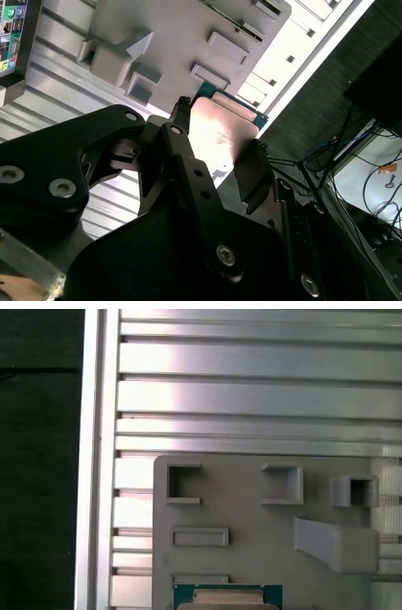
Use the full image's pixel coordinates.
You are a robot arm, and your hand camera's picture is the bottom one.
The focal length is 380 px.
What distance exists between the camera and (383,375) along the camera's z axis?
39.6 centimetres

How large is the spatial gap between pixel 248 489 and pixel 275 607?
0.768 ft

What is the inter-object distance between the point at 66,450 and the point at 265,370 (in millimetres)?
994

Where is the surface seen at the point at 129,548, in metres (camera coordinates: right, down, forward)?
(-0.072, 0.091, 0.384)

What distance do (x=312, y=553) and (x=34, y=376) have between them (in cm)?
121.4

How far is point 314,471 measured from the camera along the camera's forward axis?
382 millimetres

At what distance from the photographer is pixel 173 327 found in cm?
40.5

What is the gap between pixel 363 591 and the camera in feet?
1.21

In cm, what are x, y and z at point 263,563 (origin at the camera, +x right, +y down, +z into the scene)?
(6.2, 10.4, 37.2)

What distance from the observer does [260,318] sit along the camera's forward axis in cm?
40.4

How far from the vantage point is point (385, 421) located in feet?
1.29

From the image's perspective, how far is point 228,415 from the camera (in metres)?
0.40

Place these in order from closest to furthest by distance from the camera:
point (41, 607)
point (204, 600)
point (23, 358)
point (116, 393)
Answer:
point (204, 600) → point (116, 393) → point (41, 607) → point (23, 358)

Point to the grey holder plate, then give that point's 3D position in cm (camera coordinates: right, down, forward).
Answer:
(263, 532), at (6.3, 7.2, 37.5)

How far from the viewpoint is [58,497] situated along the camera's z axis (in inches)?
48.57

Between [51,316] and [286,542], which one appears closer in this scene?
[286,542]

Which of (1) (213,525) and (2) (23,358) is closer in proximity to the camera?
(1) (213,525)

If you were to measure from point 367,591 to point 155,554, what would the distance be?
0.22 meters
